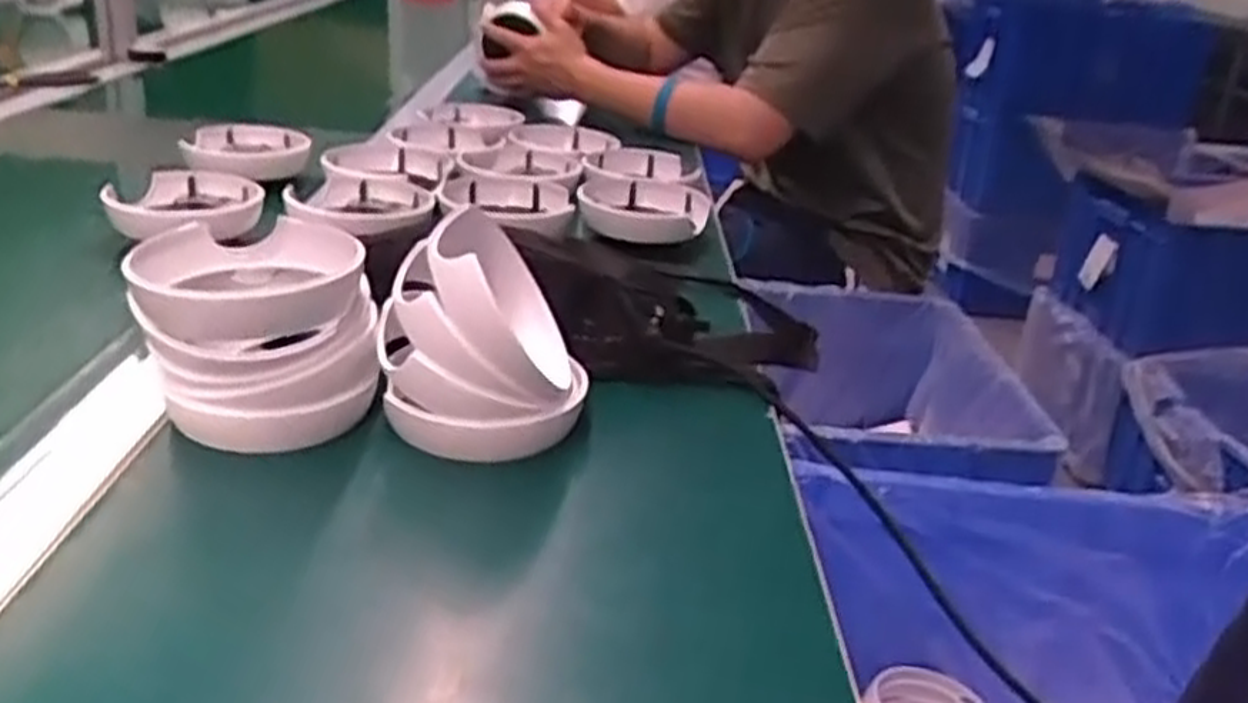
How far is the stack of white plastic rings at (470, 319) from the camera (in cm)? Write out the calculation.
Edges: (473, 205), (473, 462)
True size ≈ 14.2 cm
Size in the image = 462 − 205 = 257 px
Focal length ≈ 1010 px
Distance = focal length × true size ÷ size in the image = 1010 × 14.2 ÷ 257 = 55.8 cm
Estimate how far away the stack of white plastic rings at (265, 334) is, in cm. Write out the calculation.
Edges: (129, 309), (376, 309)
True size ≈ 13.8 cm
Size in the image = 376 − 129 = 247 px
Distance = focal length × true size ÷ size in the image = 1010 × 13.8 ÷ 247 = 56.4 cm
